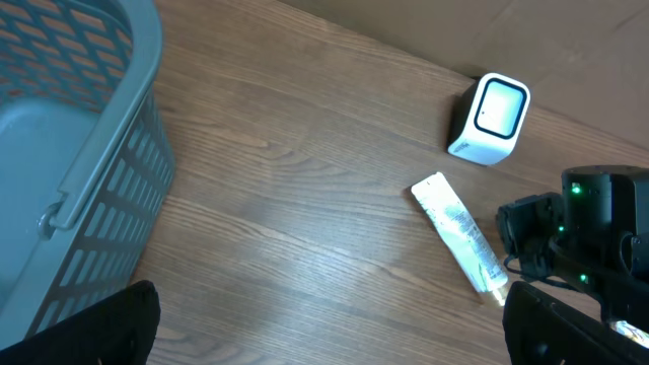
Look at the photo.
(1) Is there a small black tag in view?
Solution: Nope
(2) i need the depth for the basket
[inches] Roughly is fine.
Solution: 8 inches
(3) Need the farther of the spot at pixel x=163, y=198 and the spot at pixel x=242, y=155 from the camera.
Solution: The spot at pixel x=242, y=155
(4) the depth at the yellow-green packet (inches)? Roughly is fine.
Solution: Yellow-green packet not found
